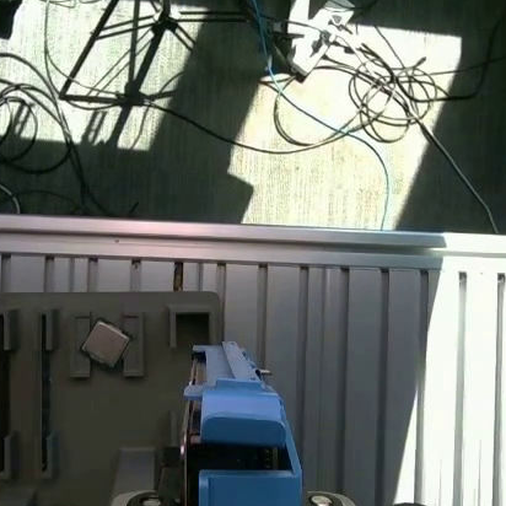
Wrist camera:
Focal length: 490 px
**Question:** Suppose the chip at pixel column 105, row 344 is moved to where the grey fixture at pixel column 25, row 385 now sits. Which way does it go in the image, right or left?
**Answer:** left

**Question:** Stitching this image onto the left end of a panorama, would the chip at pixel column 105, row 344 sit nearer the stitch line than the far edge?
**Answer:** no

